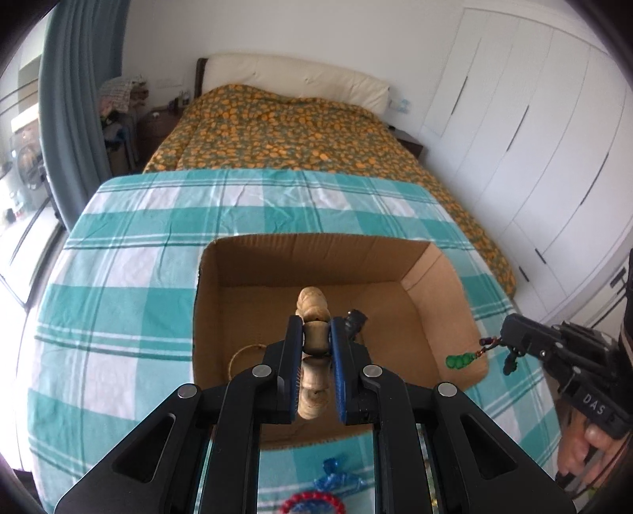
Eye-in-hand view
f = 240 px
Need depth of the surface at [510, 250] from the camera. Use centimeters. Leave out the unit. 151.5
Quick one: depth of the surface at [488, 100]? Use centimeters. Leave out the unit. 141.2
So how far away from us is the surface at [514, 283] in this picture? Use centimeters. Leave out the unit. 96.9
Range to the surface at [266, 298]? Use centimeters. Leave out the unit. 30.3
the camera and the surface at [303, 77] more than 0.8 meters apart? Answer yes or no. yes
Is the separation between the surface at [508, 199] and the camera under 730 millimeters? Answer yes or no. no
